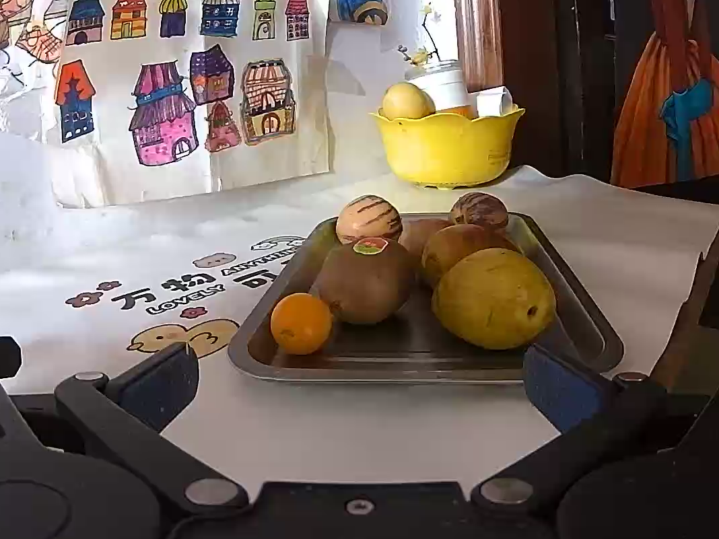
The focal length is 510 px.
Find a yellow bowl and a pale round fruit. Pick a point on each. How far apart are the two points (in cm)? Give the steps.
Yellow bowl: pixel (446, 145), depth ≈ 60.6 cm
Pale round fruit: pixel (405, 99), depth ≈ 59.9 cm
Offset across the image ≈ 7.4 cm
Depth offset = 60.6 − 59.9 = 0.7 cm
Distance = √(offset across the image² + depth offset²) = √(7.4² + 0.7²) = 7.4 cm
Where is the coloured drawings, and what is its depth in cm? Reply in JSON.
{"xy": [186, 77], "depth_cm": 52.1}
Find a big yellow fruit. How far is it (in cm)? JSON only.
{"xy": [493, 298], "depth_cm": 24.1}
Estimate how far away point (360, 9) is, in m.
0.69
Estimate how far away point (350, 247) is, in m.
0.30
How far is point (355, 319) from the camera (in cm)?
28.8
